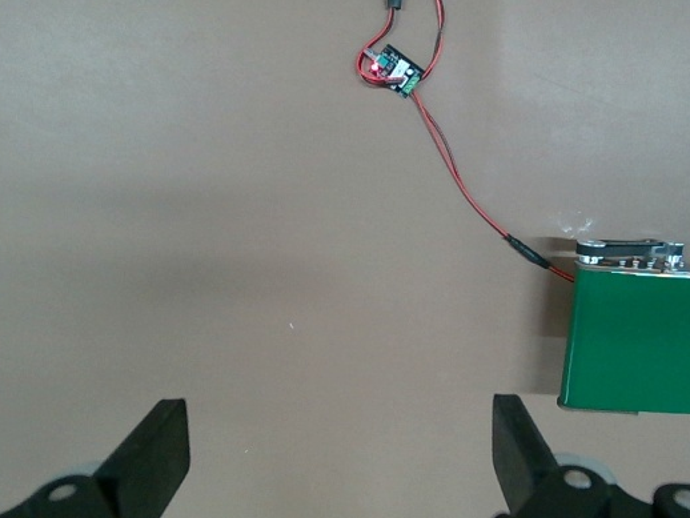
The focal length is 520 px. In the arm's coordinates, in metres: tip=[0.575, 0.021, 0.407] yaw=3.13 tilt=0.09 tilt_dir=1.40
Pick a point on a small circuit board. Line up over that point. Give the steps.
Small circuit board: at (393, 67)
Where the gripper would land: (371, 205)
Offset right in the image ≈ 0.025 m
Offset up in the image ≈ 0.147 m
Image right, in the arm's axes = (cos(yaw), sin(yaw)) = (cos(3.13), sin(3.13)) = (-1.000, 0.012)
Image up, in the arm's axes = (-sin(yaw), cos(yaw)) = (-0.012, -1.000)
Move = offset right · image right + offset up · image up = 0.025 · (-1.000, 0.012) + 0.147 · (-0.012, -1.000) = (-0.027, -0.147) m
Goal = tip + move = (0.575, 0.021) + (-0.027, -0.147) = (0.548, -0.126) m
Length of the move = √((-0.027)² + (-0.147)²) = 0.149 m
Lined up already (within 0.02 m)? 0.149 ≥ 0.02, so no
